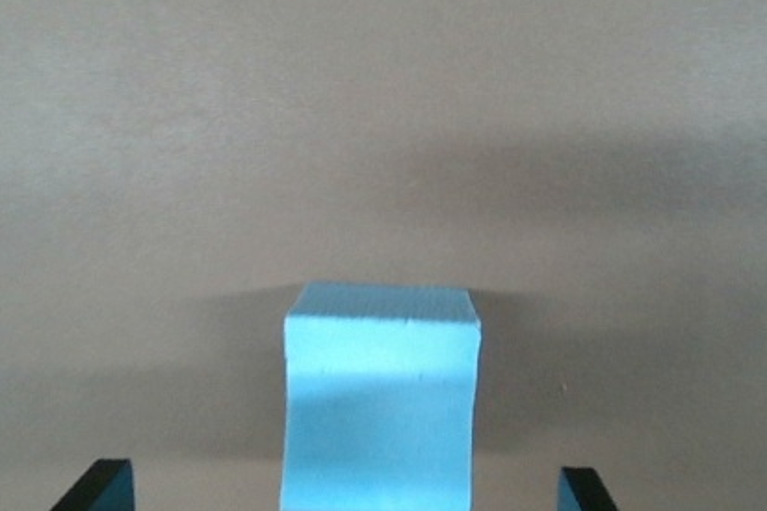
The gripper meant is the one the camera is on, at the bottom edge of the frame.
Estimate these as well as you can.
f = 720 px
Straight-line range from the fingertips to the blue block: 2.1 inches.
